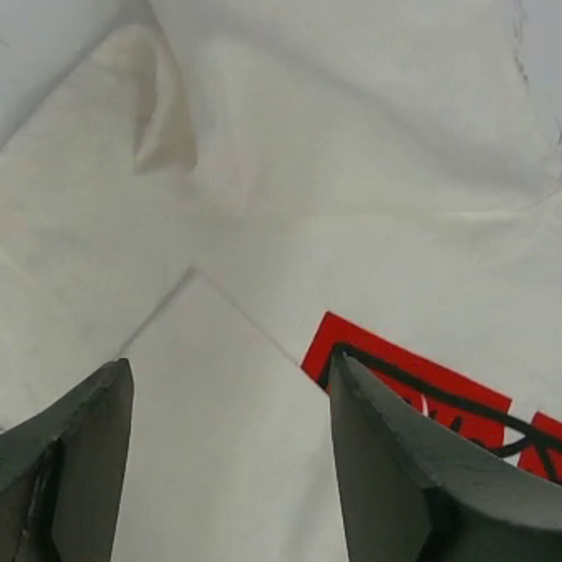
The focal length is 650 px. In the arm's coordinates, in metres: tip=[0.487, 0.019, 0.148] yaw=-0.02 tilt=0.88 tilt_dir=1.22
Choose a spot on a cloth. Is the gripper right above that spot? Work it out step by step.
Cloth: pixel (322, 141)
Going straight down, the gripper lands at: (114, 321)
Offset right in the image: about 0.097 m
Offset up in the image: about 0.080 m
Image right, in the arm's axes = (cos(yaw), sin(yaw)) = (cos(-0.02), sin(-0.02)) = (1.000, -0.020)
Image up, in the arm's axes = (-sin(yaw), cos(yaw)) = (0.020, 1.000)
Move = offset right * image right + offset up * image up = 0.097 * (1.000, -0.020) + 0.080 * (0.020, 1.000) = (0.099, 0.078) m
Goal = tip + move = (0.487, 0.019) + (0.099, 0.078) = (0.586, 0.097) m
Length of the move = sqrt(0.099^2 + 0.078^2) = 0.126 m
Lined up (within 0.02 m)? 0.126 >= 0.02, so no
